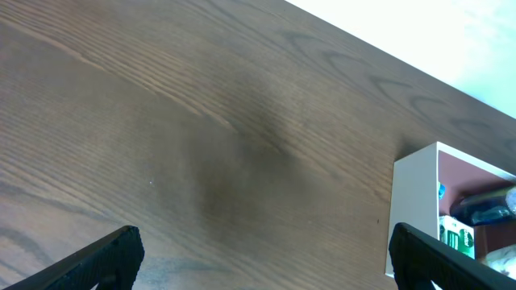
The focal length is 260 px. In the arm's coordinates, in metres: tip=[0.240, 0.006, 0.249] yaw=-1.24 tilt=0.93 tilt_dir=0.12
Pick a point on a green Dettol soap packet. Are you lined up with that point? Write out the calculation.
Green Dettol soap packet: pixel (455, 233)
Spot straight below the gripper: (200, 260)
Error right in the picture ≈ 0.376 m
Error up in the picture ≈ 0.043 m
Picture right, in the arm's axes = (cos(yaw), sin(yaw)) = (cos(-1.24), sin(-1.24)) = (0.325, -0.946)
Picture up, in the arm's axes = (-sin(yaw), cos(yaw)) = (0.946, 0.325)
Move = error right × picture right + error up × picture up = 0.376 × (0.325, -0.946) + 0.043 × (0.946, 0.325) = (0.163, -0.342) m
New position = tip + move = (0.240, 0.006) + (0.163, -0.342) = (0.403, -0.336) m
Length of the move = √(0.163² + (-0.342)²) = 0.379 m
Lined up (within 0.02 m)? 0.379 ≥ 0.02, so no
